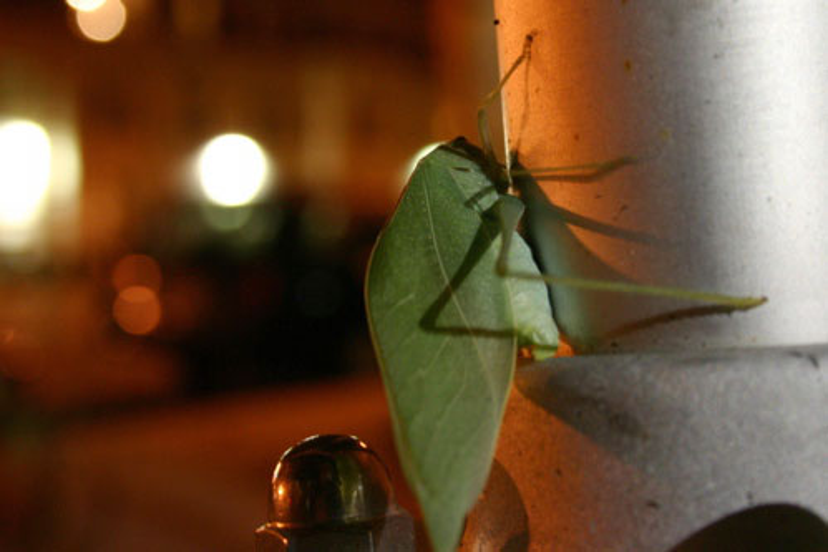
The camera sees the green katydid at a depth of eighteen centimetres.
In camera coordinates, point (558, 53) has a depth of eighteen centimetres.
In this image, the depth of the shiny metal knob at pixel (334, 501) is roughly eighteen centimetres.
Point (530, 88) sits nineteen centimetres from the camera.
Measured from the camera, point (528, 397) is eighteen centimetres away.
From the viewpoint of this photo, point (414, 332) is eighteen centimetres away.
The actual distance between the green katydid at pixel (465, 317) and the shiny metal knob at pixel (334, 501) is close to three centimetres.
